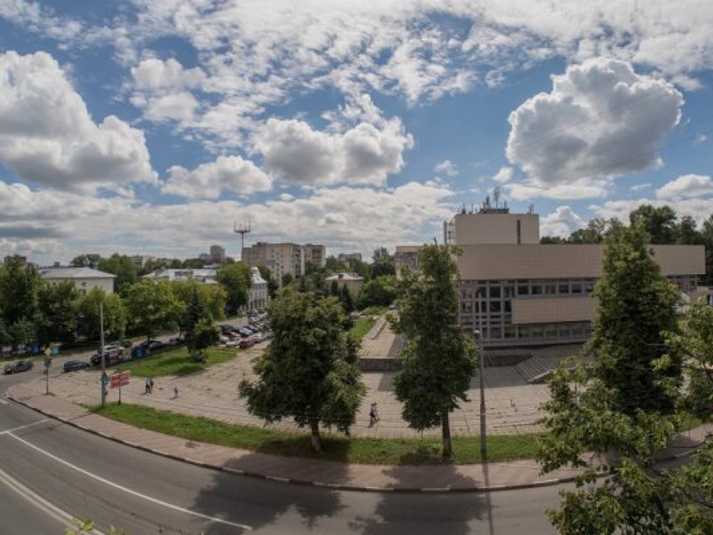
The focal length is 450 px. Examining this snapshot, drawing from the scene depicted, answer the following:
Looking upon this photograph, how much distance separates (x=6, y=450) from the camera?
22.9m

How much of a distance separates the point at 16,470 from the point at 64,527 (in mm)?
7222

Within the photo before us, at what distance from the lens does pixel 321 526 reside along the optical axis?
14.9 m

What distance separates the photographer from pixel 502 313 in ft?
131

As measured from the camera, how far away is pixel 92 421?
2679 centimetres

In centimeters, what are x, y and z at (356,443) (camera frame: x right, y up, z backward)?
(1, -865, -2195)

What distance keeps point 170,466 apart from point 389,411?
507 inches

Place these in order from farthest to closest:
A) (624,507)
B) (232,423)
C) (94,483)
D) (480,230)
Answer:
1. (480,230)
2. (232,423)
3. (94,483)
4. (624,507)

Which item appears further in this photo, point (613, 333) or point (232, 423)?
point (232, 423)

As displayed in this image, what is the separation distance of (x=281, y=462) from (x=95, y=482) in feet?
24.9

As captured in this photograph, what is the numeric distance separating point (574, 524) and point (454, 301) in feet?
42.2

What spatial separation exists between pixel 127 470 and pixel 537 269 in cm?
3361

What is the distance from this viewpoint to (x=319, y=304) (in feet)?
69.3

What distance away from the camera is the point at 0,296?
194 feet

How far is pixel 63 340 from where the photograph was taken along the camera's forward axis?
57700mm

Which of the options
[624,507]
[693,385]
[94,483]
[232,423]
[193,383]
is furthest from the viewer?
[193,383]

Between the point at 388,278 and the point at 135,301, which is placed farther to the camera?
the point at 135,301

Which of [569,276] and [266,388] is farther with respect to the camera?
[569,276]

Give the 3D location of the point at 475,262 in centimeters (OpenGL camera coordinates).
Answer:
(1029, 38, -3851)

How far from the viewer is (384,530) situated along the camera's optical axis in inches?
570

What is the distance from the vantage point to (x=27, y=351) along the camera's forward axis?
54.6 metres

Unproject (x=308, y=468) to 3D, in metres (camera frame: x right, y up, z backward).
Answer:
(-2.07, -8.69, -19.29)

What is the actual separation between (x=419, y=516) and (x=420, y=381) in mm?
5152
